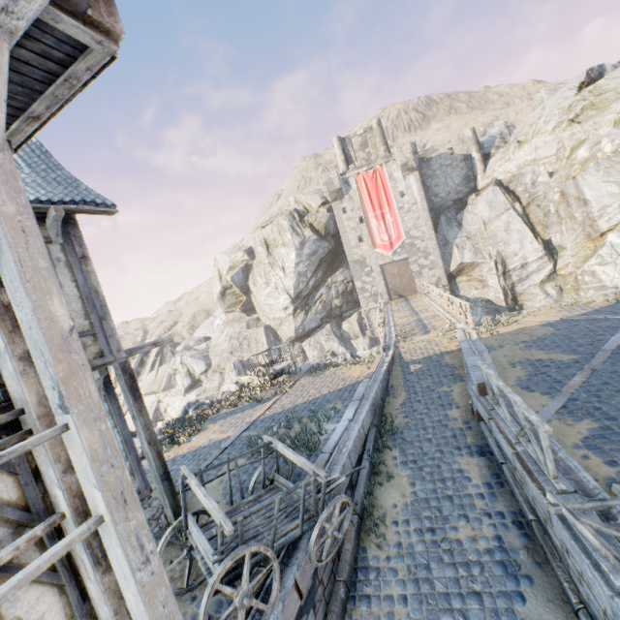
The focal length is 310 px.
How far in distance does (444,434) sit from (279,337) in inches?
1134

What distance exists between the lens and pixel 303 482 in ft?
16.3

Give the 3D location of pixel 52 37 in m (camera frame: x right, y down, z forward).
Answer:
(-2.16, -2.29, 2.61)

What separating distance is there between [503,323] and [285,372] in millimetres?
10847

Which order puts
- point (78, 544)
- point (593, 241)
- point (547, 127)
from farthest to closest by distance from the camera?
point (547, 127) > point (593, 241) > point (78, 544)

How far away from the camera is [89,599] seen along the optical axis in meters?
3.12

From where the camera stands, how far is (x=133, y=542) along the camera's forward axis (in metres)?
2.73

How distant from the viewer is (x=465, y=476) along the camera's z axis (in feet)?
25.6

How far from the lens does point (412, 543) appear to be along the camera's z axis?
22.0ft

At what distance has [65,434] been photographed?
264cm

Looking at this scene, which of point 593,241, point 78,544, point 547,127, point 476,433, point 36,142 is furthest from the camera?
point 547,127

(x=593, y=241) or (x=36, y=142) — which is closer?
(x=36, y=142)

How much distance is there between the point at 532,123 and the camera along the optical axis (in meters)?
29.2

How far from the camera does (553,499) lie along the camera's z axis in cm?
461

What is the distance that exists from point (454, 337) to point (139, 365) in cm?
1303

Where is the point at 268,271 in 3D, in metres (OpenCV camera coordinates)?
(-4.91, -4.56, 36.97)

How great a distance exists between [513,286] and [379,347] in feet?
65.0

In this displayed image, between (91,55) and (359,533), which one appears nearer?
(91,55)

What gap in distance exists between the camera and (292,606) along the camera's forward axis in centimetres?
463

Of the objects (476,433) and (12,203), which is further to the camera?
(476,433)

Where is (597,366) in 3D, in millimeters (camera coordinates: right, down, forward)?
(7644, 1508, 8250)

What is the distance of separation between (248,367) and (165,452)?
24667 mm

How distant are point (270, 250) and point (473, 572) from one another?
34588mm
